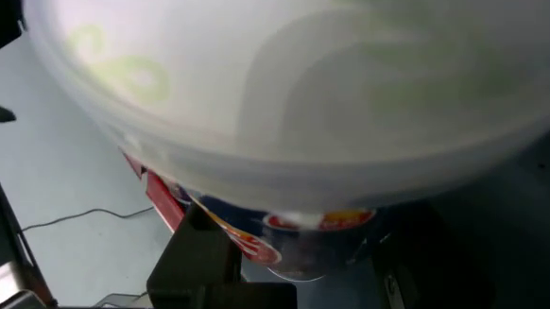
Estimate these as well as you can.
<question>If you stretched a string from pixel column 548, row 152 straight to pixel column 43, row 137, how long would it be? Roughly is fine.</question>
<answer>~69 inches.</answer>
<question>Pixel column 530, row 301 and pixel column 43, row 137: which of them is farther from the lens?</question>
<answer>Pixel column 43, row 137.</answer>
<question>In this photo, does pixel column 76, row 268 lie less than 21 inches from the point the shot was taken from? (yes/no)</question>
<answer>No.</answer>
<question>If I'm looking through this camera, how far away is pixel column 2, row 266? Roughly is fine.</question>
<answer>~17 inches.</answer>
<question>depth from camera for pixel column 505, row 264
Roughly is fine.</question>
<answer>~11 inches.</answer>
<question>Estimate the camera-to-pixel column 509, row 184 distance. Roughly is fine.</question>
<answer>~12 inches.</answer>
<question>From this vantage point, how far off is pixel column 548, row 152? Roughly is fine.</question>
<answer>~12 inches.</answer>
